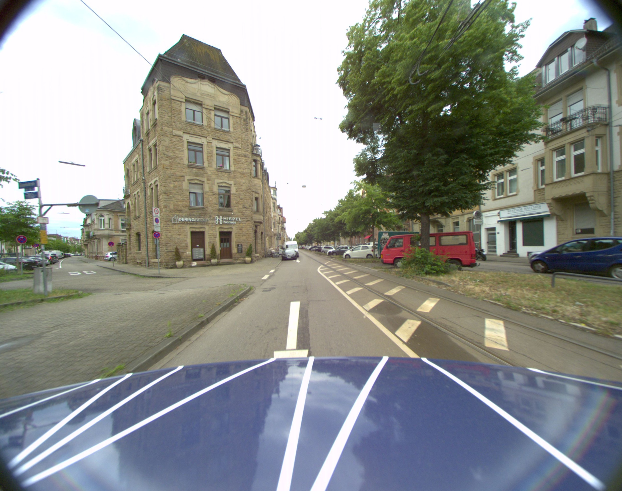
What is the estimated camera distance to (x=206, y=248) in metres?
18.9

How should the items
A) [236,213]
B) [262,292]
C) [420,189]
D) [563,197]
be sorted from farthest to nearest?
[236,213]
[563,197]
[420,189]
[262,292]

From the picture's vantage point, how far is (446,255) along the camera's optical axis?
10.5 metres

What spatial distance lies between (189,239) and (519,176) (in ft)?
89.2

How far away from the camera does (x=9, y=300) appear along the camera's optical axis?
22.2 ft

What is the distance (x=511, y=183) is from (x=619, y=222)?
7634mm

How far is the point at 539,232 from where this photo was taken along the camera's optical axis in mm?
16075

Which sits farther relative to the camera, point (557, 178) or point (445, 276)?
point (557, 178)

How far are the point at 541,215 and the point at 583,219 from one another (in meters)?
2.00

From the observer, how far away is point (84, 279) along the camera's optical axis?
14939mm

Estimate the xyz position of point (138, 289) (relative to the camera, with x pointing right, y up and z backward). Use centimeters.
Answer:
(-775, -186, -977)

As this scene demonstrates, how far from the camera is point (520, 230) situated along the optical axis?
1737 centimetres

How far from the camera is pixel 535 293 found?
5986 mm

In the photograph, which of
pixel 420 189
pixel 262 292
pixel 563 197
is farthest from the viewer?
pixel 563 197

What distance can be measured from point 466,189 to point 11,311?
15.1 m

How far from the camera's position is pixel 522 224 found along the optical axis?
17.2m

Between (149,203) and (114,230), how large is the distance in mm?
30673

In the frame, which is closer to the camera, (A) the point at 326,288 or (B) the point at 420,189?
(A) the point at 326,288

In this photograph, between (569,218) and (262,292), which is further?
(569,218)

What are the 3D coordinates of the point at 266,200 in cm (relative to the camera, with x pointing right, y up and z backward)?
(-693, 720, -3315)

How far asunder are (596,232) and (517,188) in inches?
256

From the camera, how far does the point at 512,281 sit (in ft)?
25.0

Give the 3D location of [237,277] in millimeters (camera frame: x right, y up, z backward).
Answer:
(-4393, -1767, -12894)
